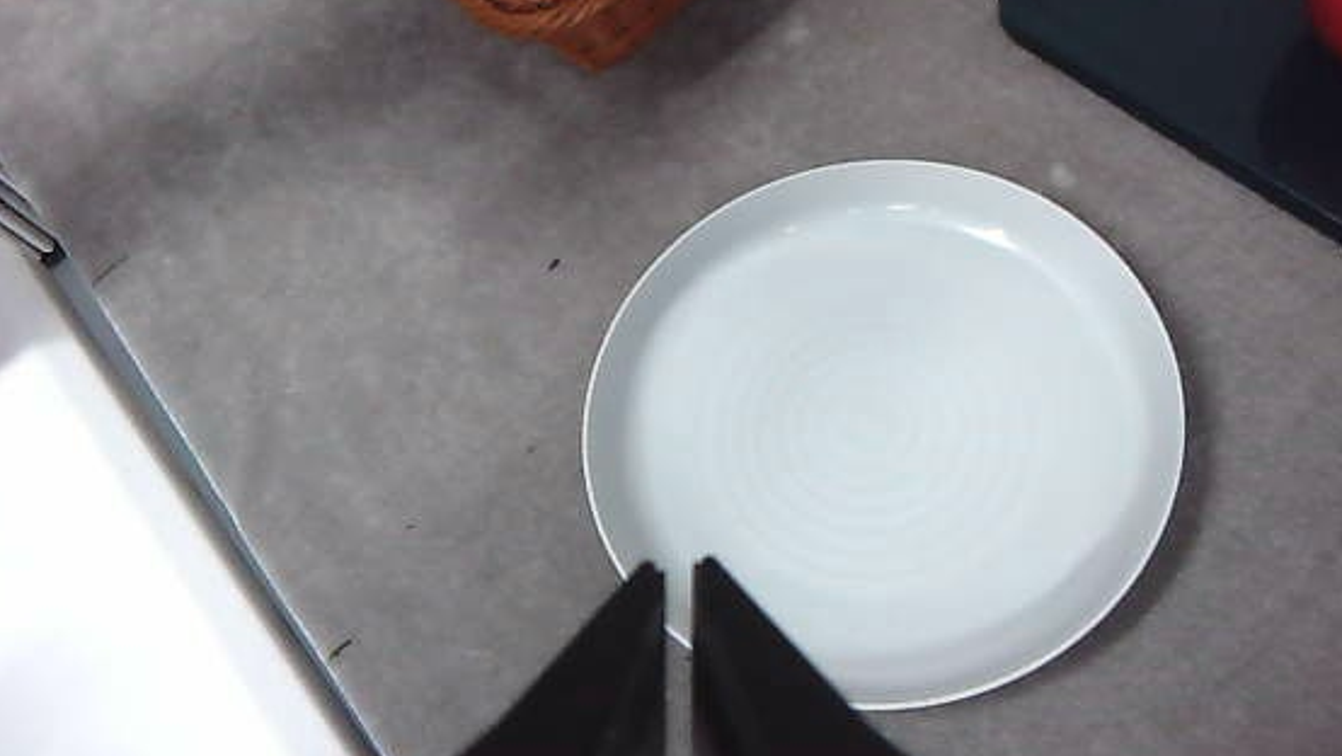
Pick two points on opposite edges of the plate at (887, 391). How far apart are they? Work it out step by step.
Actual size ~ 18.4 cm
Edge pixels: (611, 326), (1162, 526)
Apparent size = sqrt((1162 - 611)**2 + (526 - 326)**2) = 586 px
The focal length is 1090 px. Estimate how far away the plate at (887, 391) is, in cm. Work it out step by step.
Distance = focal length * actual size / apparent size = 1090 * 18.4 / 586 = 34.2 cm
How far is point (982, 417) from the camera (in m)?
0.345
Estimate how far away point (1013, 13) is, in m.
0.408
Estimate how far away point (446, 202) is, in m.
0.451
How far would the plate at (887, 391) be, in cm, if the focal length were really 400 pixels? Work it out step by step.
Distance = focal length * actual size / apparent size = 400 * 18.4 / 586 = 12.6 cm
